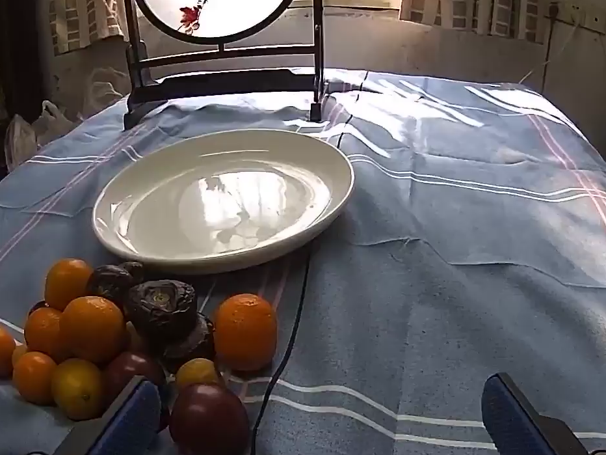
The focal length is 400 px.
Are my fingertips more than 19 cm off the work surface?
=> no
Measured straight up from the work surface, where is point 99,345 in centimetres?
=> about 2.8 cm
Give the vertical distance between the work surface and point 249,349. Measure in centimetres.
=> about 1.8 cm
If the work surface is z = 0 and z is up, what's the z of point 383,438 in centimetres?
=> about 0.0 cm
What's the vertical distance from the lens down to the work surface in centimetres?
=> about 19.1 cm
